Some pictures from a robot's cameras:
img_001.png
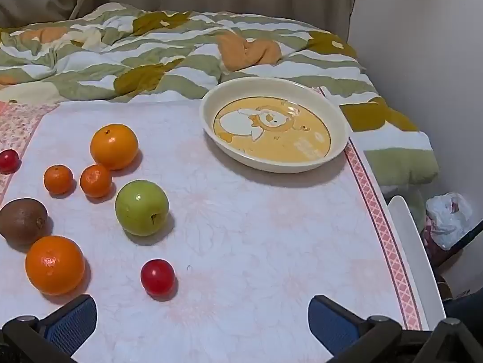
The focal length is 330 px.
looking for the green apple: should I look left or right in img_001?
left

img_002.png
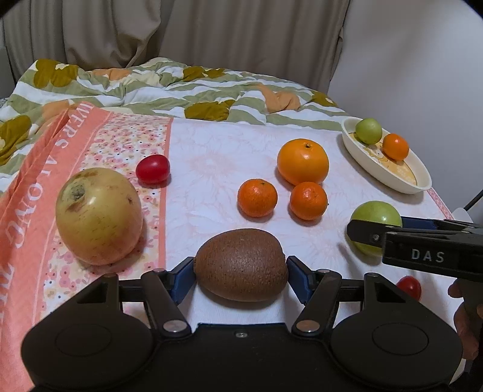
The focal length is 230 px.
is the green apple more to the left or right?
right

